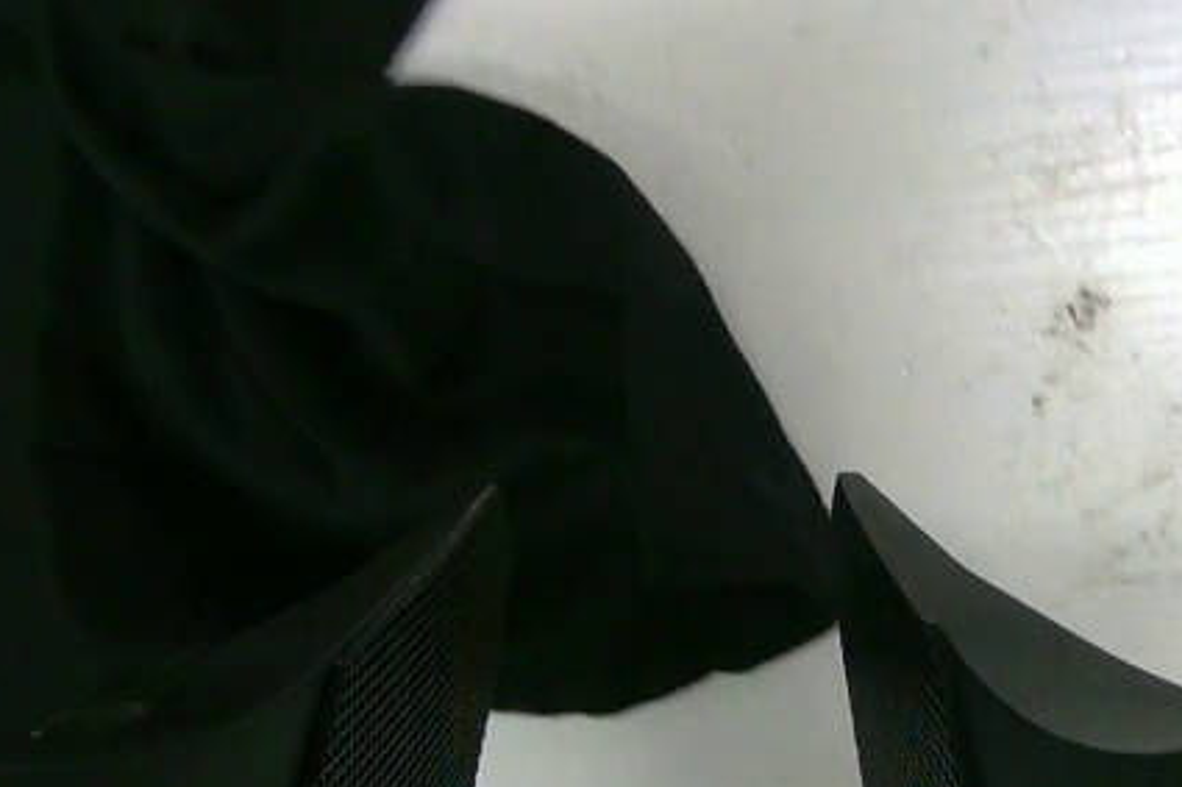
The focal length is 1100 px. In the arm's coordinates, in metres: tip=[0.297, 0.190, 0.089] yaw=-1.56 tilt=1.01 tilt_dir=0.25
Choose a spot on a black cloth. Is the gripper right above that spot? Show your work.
Black cloth: pixel (187, 304)
Going straight down, the gripper lands at: (795, 493)
Error right in the picture ≈ -0.141 m
Error up in the picture ≈ 0.045 m
Picture right, in the arm's axes = (cos(yaw), sin(yaw)) = (cos(-1.56), sin(-1.56)) = (0.011, -1.000)
Picture up, in the arm's axes = (-sin(yaw), cos(yaw)) = (1.000, 0.011)
Move = error right * picture right + error up * picture up = -0.141 * (0.011, -1.000) + 0.045 * (1.000, 0.011) = (0.043, 0.141) m
Goal = tip + move = (0.297, 0.190) + (0.043, 0.141) = (0.340, 0.331) m
Length of the move = sqrt(0.043^2 + 0.141^2) = 0.147 m
Lined up (within 0.02 m)? 0.147 >= 0.02, so no
